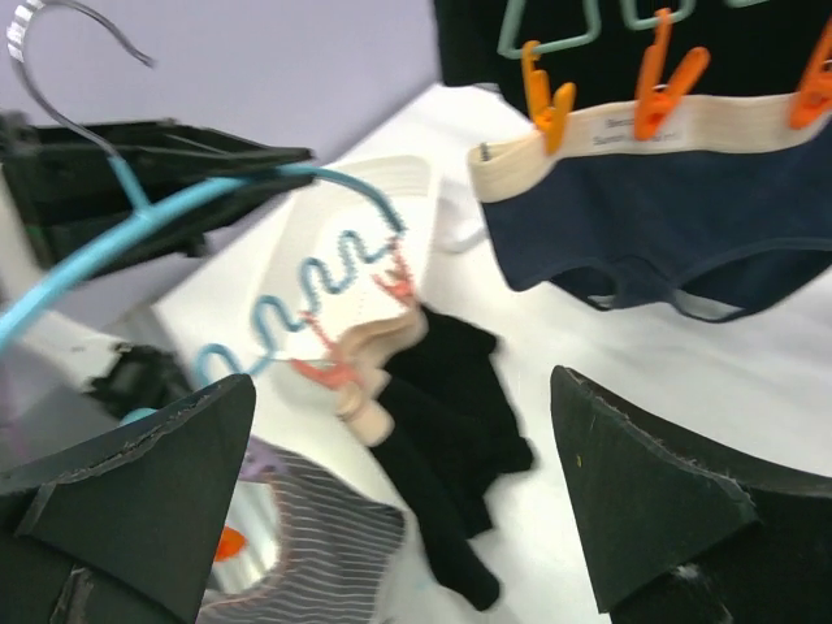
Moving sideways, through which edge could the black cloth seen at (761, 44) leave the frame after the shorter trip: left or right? Right.
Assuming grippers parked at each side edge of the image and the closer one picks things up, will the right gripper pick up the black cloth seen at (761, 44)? Yes.
